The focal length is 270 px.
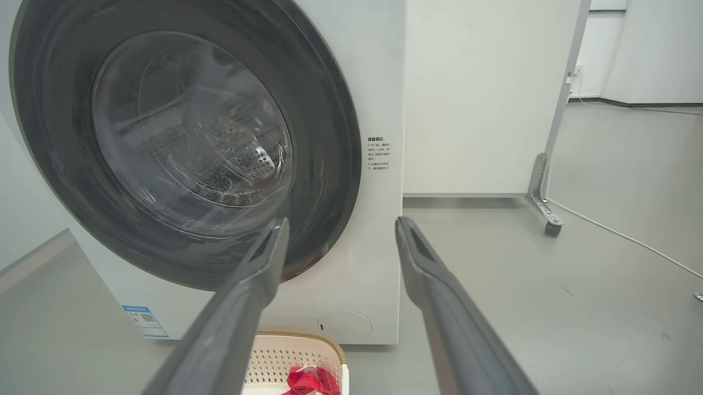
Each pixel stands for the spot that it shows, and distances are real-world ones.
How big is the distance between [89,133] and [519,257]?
3.437ft

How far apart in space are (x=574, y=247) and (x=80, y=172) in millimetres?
1233

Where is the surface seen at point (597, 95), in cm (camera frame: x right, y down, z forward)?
(225.6, -115.8, 245.2)

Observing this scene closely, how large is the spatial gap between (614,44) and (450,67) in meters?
2.594

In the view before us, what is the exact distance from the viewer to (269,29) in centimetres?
31.3

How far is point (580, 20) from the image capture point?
2.441 feet

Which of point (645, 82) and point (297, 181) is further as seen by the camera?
point (645, 82)

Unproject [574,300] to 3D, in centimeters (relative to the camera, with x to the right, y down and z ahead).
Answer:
(56.0, 20.4, 68.2)

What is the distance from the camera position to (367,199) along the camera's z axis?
1.379 feet

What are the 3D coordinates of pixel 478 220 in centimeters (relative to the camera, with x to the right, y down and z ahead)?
(48.4, 0.1, 105.4)

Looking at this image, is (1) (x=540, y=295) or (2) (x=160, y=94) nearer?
(2) (x=160, y=94)

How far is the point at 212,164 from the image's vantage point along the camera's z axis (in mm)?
471

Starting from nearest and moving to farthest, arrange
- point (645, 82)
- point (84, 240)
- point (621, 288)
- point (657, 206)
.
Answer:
1. point (84, 240)
2. point (621, 288)
3. point (657, 206)
4. point (645, 82)

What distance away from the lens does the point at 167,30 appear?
32.3cm

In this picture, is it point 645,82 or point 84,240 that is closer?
point 84,240

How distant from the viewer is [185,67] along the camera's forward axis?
375mm

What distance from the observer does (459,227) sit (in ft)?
3.354

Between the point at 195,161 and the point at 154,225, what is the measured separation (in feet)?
0.431

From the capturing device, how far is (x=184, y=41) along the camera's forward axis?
1.113 feet

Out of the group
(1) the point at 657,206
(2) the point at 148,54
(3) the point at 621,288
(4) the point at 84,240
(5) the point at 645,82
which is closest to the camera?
(2) the point at 148,54

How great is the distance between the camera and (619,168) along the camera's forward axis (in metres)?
1.318

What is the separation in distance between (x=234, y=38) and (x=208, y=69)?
0.075 meters

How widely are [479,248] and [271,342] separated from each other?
71.0 cm
